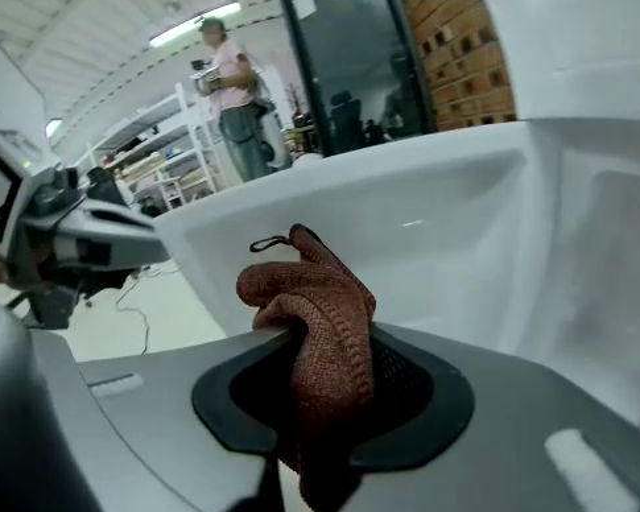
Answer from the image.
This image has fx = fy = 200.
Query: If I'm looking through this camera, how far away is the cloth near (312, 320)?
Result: 4in.
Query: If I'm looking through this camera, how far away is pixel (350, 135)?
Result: 22in.
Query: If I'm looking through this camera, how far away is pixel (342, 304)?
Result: 4in.
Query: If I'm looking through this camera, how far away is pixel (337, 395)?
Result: 3in.
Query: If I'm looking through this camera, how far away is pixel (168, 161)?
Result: 90in.
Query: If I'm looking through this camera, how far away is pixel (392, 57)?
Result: 14in.
